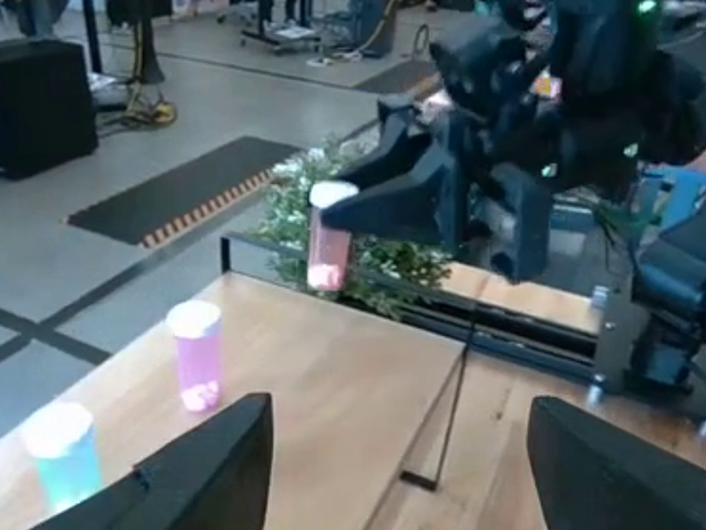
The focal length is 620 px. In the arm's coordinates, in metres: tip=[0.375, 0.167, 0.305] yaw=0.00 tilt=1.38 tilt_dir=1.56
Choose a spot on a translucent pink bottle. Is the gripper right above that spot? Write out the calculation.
Translucent pink bottle: pixel (194, 316)
Spot straight below the gripper: below the picture
Gap right in the picture ≈ -0.093 m
Gap up in the picture ≈ 0.200 m
Picture right, in the arm's axes = (cos(yaw), sin(yaw)) = (cos(0.00), sin(0.00)) = (1.000, 0.000)
Picture up, in the arm's axes = (-sin(yaw), cos(yaw)) = (0.000, 1.000)
Move = gap right × picture right + gap up × picture up = -0.093 × (1.000, 0.000) + 0.200 × (0.000, 1.000) = (-0.093, 0.200) m
Goal = tip + move = (0.375, 0.167) + (-0.093, 0.200) = (0.282, 0.367) m
Length of the move = √((-0.093)² + 0.200²) = 0.221 m
Lined up (within 0.02 m)? 0.221 ≥ 0.02, so no
